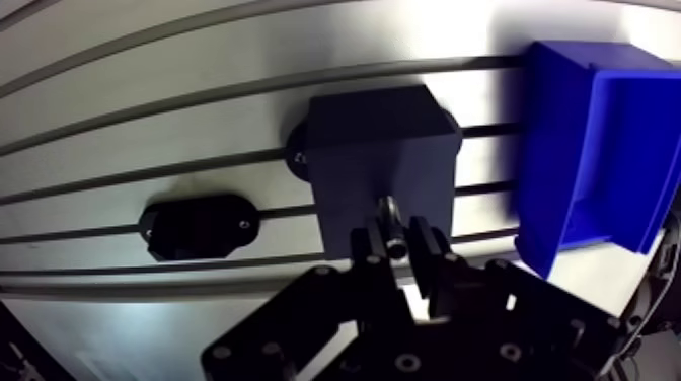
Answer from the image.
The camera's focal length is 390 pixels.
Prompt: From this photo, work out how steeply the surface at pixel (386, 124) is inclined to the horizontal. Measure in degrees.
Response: 90°

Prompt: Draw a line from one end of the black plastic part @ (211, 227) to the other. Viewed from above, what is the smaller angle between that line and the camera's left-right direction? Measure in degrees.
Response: 2°

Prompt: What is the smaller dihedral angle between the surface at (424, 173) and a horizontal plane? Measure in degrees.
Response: 1°

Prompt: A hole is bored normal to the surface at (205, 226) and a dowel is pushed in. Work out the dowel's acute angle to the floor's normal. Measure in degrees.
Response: 33°

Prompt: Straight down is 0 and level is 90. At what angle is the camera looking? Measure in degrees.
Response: 35°

